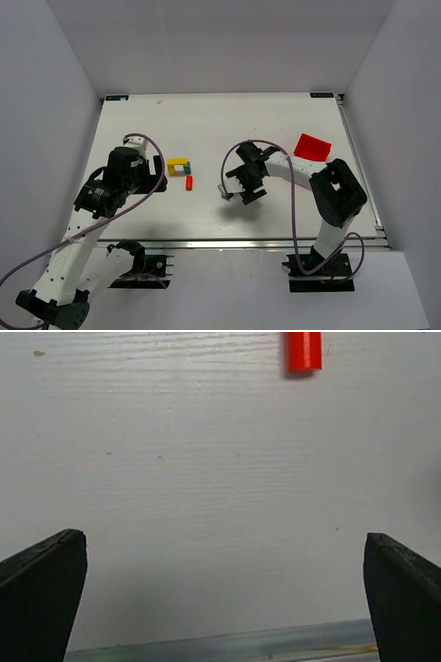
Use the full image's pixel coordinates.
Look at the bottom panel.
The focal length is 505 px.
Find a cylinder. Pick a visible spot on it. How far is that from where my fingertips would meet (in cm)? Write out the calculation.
Where the fingertips would meet: pixel (222, 543), depth ≈ 14.9 cm
Cylinder: pixel (303, 333), depth ≈ 33.7 cm
Ahead = object depth - fingertip depth = 33.7 - 14.9 = 18.8 cm
Right of the fingertips ≈ 4.7 cm
Down from the fingertips ≈ -11.9 cm
Straight-line distance = sqrt(ahead^2 + right^2 + down^2) = sqrt(18.8^2 + 4.7^2 + (-11.9)^2) = 22.7 cm
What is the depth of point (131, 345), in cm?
34.0
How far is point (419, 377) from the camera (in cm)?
37.4
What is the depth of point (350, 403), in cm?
36.7
